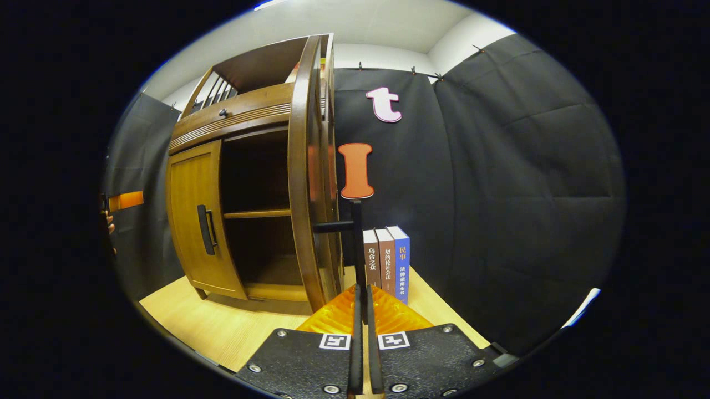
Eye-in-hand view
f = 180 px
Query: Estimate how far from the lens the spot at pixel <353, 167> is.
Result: 35.6 inches
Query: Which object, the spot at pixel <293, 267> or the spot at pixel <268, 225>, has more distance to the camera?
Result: The spot at pixel <268, 225>
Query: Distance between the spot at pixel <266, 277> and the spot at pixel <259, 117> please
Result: 23.4 inches
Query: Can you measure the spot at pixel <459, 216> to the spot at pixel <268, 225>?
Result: 39.9 inches
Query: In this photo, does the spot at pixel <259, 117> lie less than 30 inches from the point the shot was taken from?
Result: Yes
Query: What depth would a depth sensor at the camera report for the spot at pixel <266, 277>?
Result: 21.1 inches
